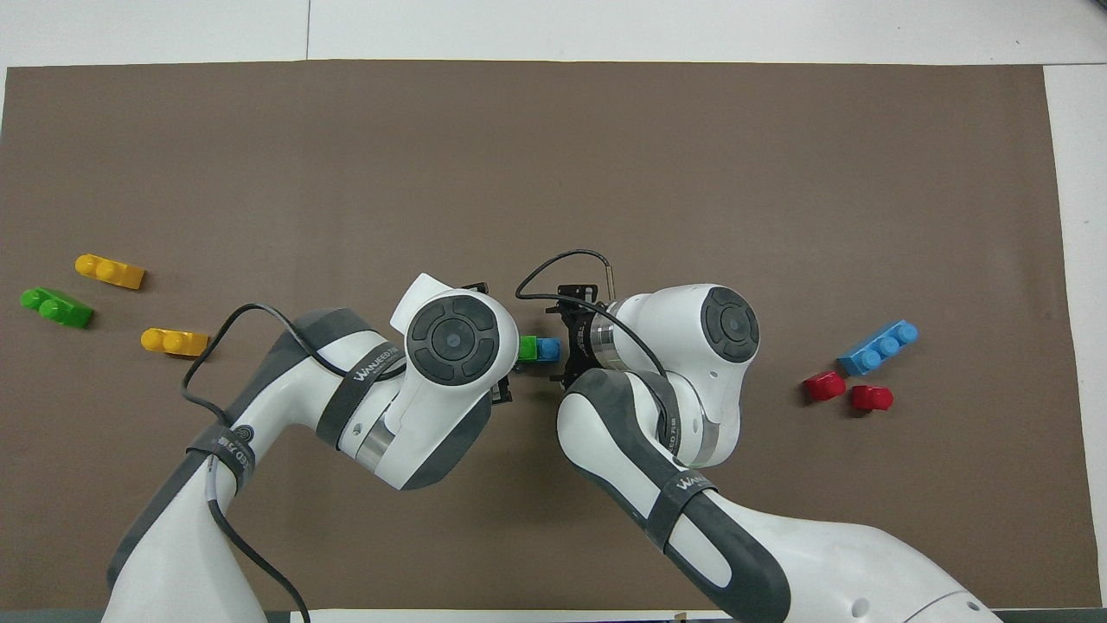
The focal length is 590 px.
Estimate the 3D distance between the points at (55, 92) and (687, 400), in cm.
105.2
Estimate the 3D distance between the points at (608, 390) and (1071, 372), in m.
0.77
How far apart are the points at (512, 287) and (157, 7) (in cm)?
70.8
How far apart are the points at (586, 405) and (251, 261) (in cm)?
61.3
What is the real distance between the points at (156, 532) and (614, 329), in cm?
41.4
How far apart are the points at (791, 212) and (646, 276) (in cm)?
23.7
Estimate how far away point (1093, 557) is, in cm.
81.2
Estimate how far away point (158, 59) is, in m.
0.91
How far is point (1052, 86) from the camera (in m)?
0.89
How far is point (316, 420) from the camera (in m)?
0.47
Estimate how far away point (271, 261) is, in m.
0.86
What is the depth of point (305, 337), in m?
0.47
